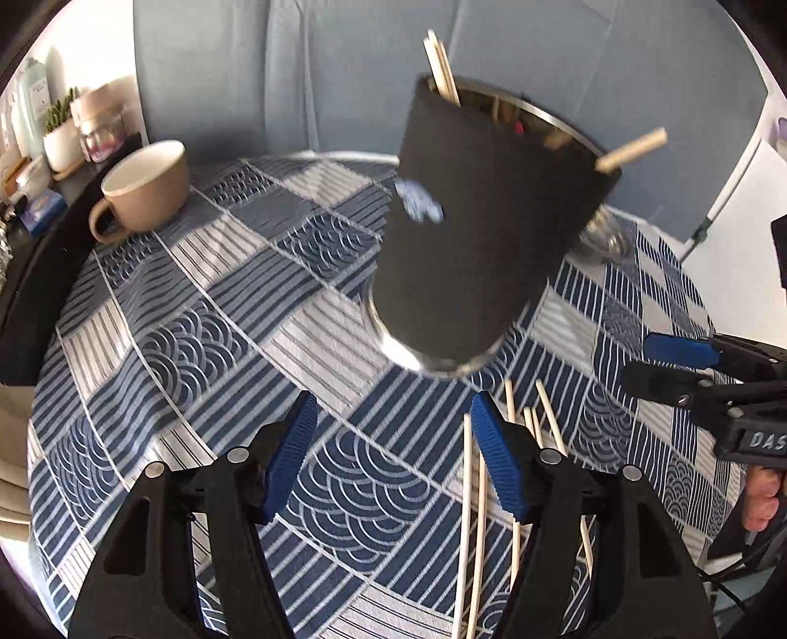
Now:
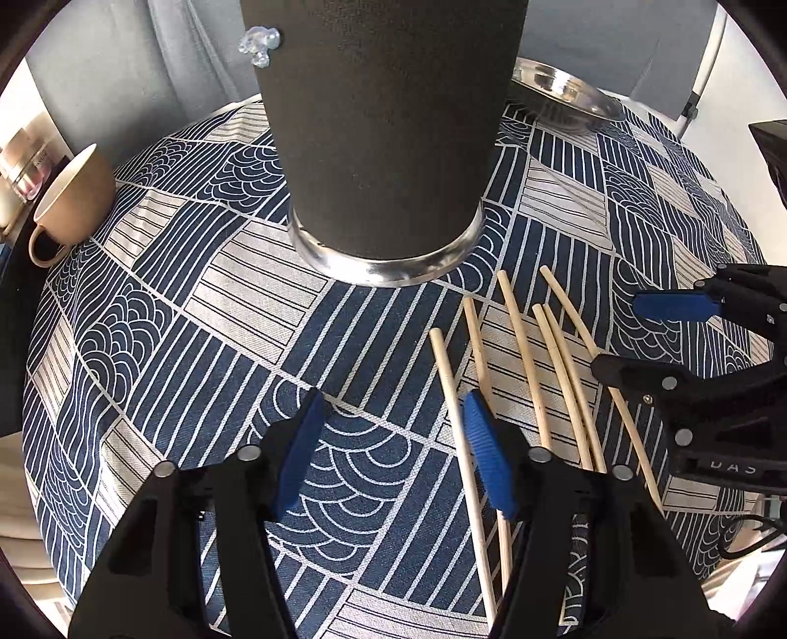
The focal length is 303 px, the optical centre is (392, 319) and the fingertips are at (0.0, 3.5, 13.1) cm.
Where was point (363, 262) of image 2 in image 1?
[413, 353]
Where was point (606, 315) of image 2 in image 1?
[573, 423]
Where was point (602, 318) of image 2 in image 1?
[570, 425]
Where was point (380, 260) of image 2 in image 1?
[427, 354]
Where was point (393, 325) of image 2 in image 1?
[431, 404]
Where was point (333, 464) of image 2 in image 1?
[374, 494]
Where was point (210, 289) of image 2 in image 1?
[290, 340]
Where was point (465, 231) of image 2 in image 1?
[492, 345]
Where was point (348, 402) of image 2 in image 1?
[393, 452]
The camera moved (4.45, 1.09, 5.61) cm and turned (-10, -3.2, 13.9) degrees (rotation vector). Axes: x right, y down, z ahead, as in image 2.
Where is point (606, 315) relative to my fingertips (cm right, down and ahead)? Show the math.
In image 1: (573, 423)
Lens distortion: too large to triangulate
Depth by eye ≈ 14.3 cm
Right of the camera ≈ 12.4 cm
Down from the camera ≈ -0.3 cm
From the fingertips = (right, down, depth) - fingertips = (12.4, -0.3, 14.3) - (0.0, 3.5, 13.1) = (12.4, -3.8, 1.2) cm
Between the fingers? no
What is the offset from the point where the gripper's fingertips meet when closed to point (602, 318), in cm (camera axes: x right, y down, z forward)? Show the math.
In image 1: (570, 425)
Lens distortion: too large to triangulate
Depth by eye ≈ 14.2 cm
Right of the camera ≈ 12.0 cm
Down from the camera ≈ -0.1 cm
From the fingertips = (right, down, depth) - fingertips = (12.0, -0.1, 14.2) - (0.0, 3.5, 13.1) = (12.0, -3.6, 1.1) cm
Between the fingers? no
